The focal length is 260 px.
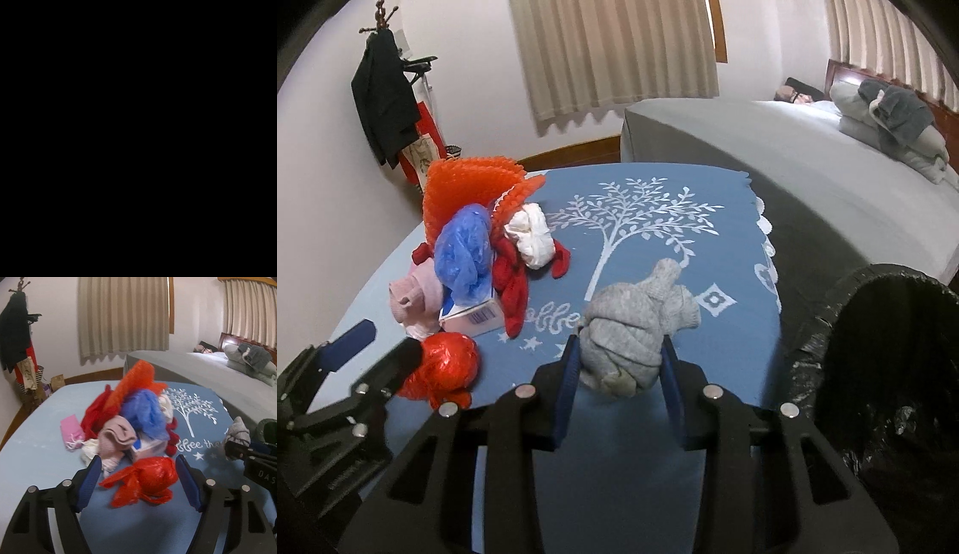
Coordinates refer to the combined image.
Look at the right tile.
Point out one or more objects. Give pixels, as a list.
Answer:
- black bin (891, 384)

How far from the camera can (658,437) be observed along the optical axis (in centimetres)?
12.2

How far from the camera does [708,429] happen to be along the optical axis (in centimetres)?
6.2

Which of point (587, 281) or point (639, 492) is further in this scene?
point (587, 281)

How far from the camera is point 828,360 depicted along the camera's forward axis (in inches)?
4.34

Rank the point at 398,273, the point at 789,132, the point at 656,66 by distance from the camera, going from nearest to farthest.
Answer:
the point at 398,273
the point at 789,132
the point at 656,66

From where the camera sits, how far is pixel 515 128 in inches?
66.29

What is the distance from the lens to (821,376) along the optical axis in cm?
10.3

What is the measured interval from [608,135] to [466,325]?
2121 millimetres

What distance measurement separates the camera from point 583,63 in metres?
1.417

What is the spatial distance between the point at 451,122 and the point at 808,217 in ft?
7.493

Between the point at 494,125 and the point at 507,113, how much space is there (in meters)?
0.144

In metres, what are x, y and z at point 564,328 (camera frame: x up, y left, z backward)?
(-0.035, 0.040, -0.185)

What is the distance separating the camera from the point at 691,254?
0.723ft

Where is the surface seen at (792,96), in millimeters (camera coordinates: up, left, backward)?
(1746, -1647, -1604)

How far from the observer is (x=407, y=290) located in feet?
0.483

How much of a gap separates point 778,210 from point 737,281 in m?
0.400

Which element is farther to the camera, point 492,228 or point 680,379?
point 492,228
